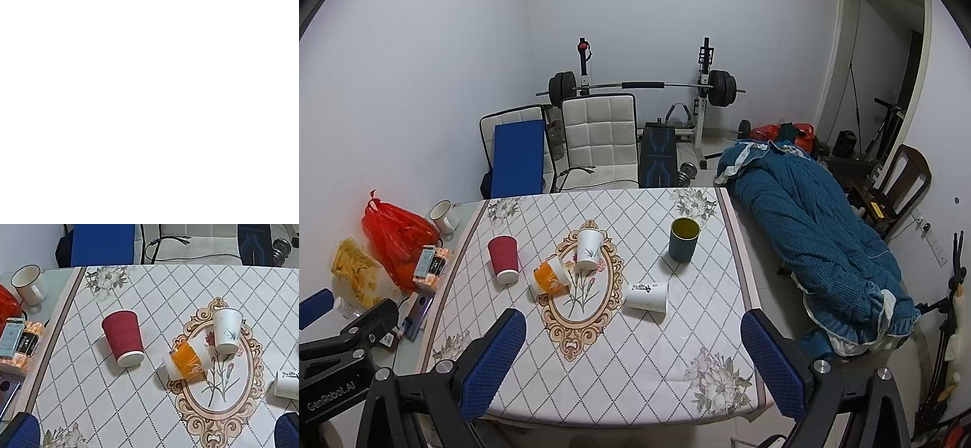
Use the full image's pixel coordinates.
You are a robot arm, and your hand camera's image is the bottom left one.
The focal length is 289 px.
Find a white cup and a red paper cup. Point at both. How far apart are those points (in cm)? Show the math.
White cup: at (227, 330), depth ≈ 61.8 cm
Red paper cup: at (123, 338), depth ≈ 61.9 cm
Gap in the image plane ≈ 22.5 cm
Depth gap = 61.9 − 61.8 = 0.1 cm
Distance = √(gap in the image plane² + depth gap²) = √(22.5² + 0.1²) = 22.5 cm
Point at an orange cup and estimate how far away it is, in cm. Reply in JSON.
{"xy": [185, 362], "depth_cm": 57.2}
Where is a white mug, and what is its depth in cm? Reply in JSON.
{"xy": [30, 285], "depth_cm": 73.3}
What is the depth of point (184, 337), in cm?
68.6
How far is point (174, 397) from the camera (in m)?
0.595
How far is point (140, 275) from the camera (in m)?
0.835
